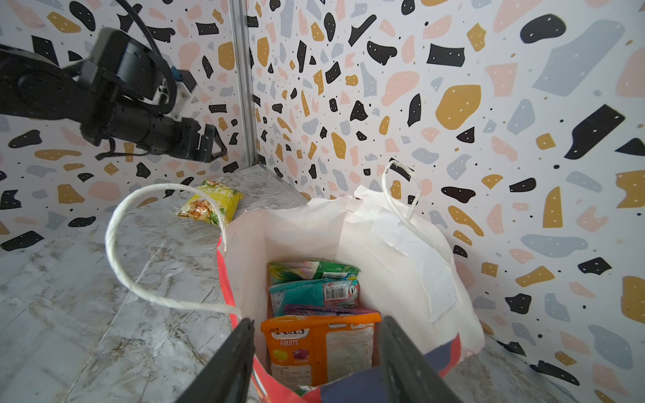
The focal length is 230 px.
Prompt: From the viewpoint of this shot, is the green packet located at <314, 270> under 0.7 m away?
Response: Yes

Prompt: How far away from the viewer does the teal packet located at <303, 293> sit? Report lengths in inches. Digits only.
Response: 13

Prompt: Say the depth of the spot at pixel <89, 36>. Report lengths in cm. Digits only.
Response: 45

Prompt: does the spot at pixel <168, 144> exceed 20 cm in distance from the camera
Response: Yes

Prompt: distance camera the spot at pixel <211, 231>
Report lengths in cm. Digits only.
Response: 55

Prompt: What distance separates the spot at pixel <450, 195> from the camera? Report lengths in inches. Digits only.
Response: 16

